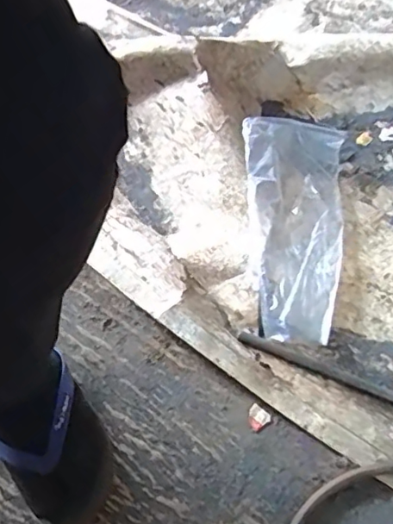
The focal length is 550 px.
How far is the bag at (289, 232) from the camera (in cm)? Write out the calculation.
Edges: (296, 119), (289, 343)
Actual size ≈ 27.5 cm
Size in the image = √((296 − 289)² + (343 − 119)²) = 224 px
Depth = focal length × actual size ÷ size in the image = 550 × 27.5 ÷ 224 = 67.5 cm
